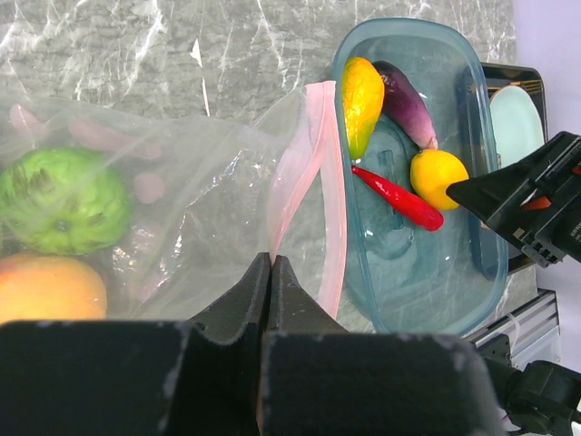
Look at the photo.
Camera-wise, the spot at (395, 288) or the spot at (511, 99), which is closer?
The spot at (395, 288).

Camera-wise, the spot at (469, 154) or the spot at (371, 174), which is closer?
The spot at (371, 174).

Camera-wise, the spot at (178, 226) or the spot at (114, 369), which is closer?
The spot at (114, 369).

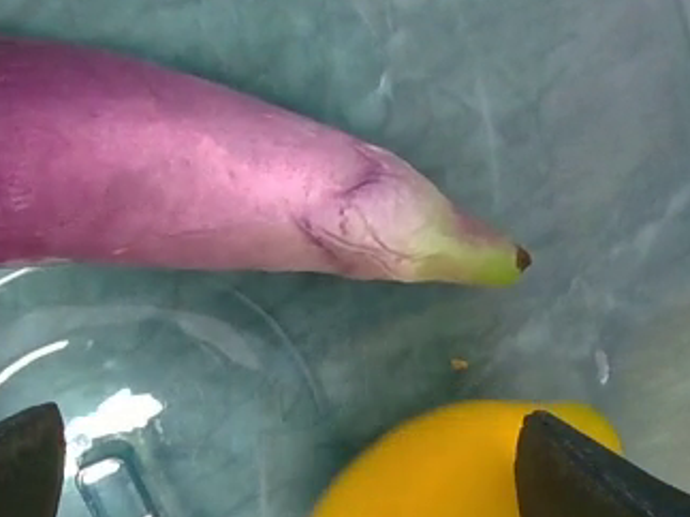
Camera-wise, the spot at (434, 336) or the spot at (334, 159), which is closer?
The spot at (334, 159).

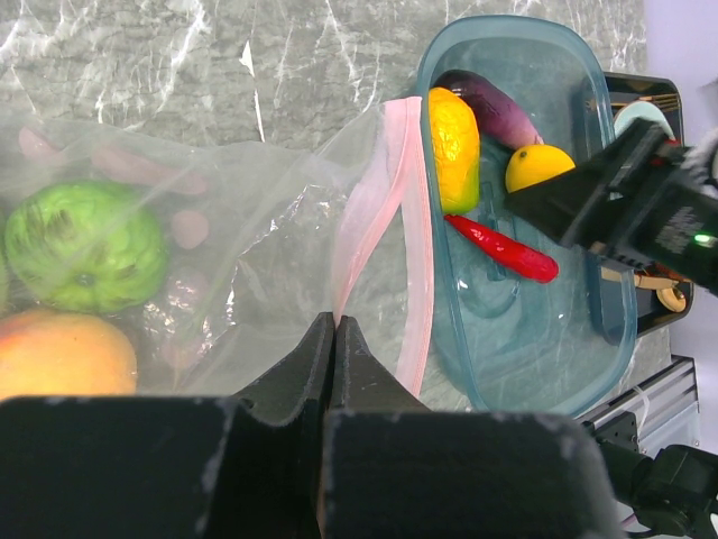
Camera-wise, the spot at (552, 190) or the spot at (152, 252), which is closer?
The spot at (152, 252).

